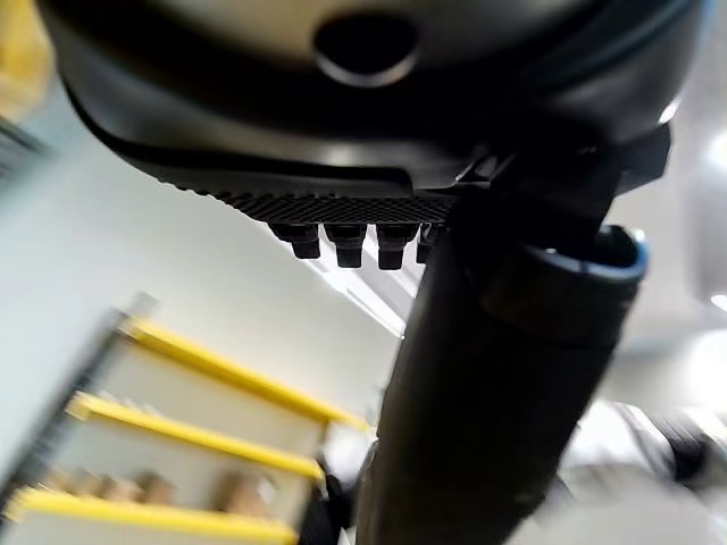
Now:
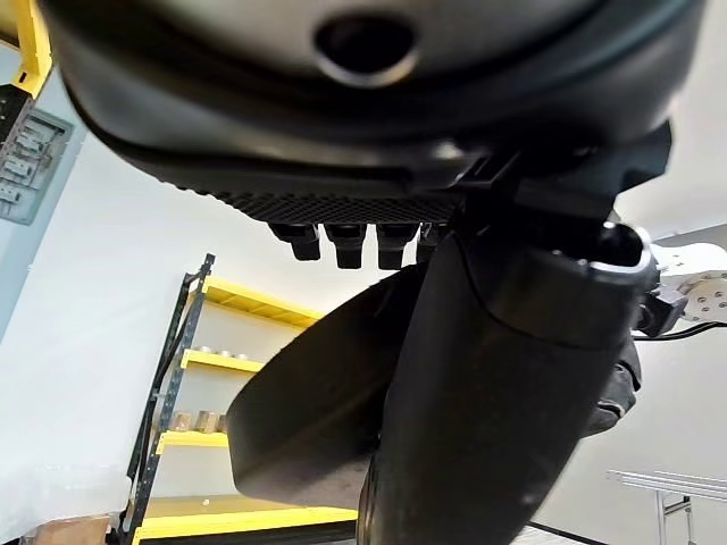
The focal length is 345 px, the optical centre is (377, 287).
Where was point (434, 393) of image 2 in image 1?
on the gripper
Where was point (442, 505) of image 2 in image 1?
on the gripper
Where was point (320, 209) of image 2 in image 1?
on the gripper
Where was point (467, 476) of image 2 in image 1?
on the gripper
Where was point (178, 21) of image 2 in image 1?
on the gripper
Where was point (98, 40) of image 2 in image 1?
on the gripper
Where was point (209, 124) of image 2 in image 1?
on the gripper
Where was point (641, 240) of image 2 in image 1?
on the gripper
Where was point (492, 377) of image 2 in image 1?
on the gripper
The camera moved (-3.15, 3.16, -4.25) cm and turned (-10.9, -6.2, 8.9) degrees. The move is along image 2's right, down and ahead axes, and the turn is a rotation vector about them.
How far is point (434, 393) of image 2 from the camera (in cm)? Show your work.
Same point in image 1: it moves with the camera, so can't triangulate
Estimated depth: about 7.0 cm
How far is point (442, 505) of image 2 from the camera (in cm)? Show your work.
Same point in image 1: it moves with the camera, so can't triangulate
Estimated depth: about 8.1 cm
